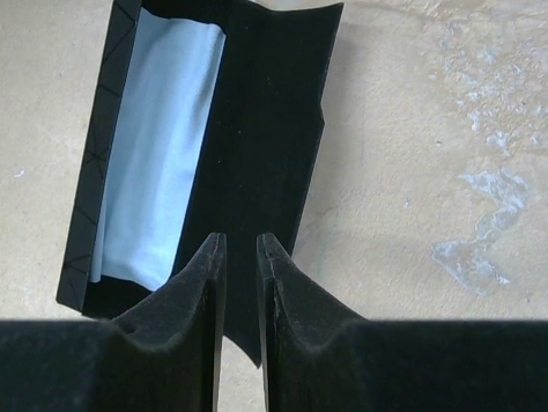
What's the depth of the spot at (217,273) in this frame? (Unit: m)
The spot at (217,273) sits about 0.109 m away.
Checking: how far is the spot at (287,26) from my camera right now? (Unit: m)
Roughly 0.213 m.
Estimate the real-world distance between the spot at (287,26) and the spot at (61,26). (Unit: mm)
It's about 119 mm.
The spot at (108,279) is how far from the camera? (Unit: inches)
Looks like 8.9 in.
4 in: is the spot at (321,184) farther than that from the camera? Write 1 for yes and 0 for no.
1
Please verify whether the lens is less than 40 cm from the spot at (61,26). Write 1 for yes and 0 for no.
1
